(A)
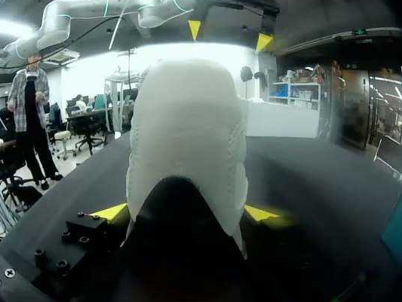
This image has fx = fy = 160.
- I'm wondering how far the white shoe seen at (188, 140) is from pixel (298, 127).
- Around 50.7 cm.
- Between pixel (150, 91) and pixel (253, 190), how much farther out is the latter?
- Pixel (253, 190) is 11.5 cm farther back.
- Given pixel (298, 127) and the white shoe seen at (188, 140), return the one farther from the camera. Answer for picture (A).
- Pixel (298, 127) is the farther one.
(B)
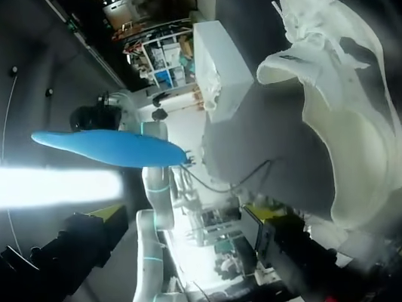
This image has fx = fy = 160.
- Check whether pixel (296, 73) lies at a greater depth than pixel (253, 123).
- No
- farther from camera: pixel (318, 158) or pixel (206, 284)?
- Farther: pixel (206, 284)
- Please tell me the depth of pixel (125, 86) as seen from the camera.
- It's roughly 447.9 cm from the lens.
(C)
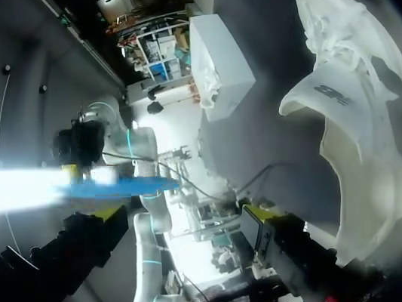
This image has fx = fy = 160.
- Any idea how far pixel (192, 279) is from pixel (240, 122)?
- 484.7 cm
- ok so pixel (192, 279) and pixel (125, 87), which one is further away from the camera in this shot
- Pixel (125, 87), it's more distant.
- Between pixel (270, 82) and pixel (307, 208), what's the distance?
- About 30.0 cm, straight-line.
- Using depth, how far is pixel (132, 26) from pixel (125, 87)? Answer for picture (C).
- I get 280.6 cm.
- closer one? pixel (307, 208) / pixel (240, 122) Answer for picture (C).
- I'd say pixel (307, 208).
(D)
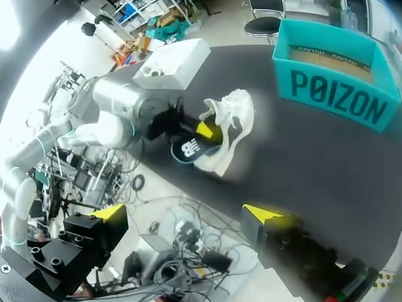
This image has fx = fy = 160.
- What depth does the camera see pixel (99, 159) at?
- Roughly 226.6 cm.
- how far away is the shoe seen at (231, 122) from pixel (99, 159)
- I get 256.9 cm.
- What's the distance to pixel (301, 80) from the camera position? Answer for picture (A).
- 295.2 cm.
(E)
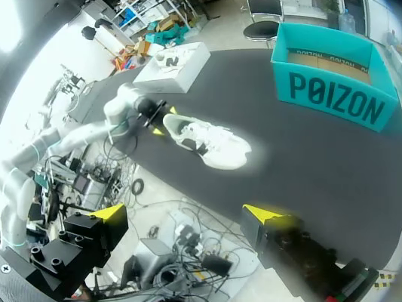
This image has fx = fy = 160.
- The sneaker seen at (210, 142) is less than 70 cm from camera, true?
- Yes
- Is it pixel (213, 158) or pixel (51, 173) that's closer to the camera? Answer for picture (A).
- It's pixel (213, 158).
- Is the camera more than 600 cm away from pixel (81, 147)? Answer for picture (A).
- No
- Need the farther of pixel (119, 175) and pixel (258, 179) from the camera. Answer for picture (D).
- Pixel (119, 175) is deeper.
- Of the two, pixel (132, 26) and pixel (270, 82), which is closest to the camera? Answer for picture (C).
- Pixel (270, 82) is in front.
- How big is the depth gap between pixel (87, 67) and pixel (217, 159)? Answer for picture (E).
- 285.0 cm, approximately.
